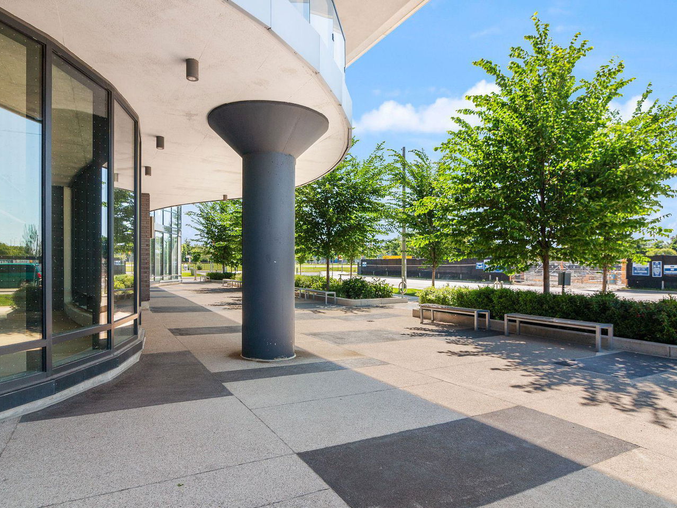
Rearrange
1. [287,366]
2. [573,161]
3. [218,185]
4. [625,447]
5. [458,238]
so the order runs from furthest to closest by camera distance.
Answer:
[218,185]
[458,238]
[573,161]
[287,366]
[625,447]

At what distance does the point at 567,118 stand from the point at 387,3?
6.08 meters

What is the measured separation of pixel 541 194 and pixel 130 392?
958 cm

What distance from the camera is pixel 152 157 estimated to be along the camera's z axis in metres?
10.5

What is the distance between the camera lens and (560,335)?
1033cm

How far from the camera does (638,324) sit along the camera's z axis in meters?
9.29

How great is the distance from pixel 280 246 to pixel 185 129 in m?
3.05

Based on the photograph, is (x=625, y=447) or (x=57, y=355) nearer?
(x=625, y=447)

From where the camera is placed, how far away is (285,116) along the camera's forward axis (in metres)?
7.12

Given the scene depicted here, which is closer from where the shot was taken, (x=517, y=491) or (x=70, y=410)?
(x=517, y=491)

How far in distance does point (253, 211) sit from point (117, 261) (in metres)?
2.29

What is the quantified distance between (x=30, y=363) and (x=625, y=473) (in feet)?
19.5

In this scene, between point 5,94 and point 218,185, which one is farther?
point 218,185

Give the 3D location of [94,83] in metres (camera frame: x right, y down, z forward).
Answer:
(-3.35, -2.33, 6.11)

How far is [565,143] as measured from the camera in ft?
33.9

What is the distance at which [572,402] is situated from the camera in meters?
5.73

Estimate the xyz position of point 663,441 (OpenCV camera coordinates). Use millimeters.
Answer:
(3096, 1787, 4562)

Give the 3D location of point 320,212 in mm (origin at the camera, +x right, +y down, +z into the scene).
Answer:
(-759, -1701, 19003)

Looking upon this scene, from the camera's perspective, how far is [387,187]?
19818mm

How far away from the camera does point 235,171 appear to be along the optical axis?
40.2ft

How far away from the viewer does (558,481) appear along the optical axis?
11.8 feet

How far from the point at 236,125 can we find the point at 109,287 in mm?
3142

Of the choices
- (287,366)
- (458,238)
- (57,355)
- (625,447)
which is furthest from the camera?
(458,238)
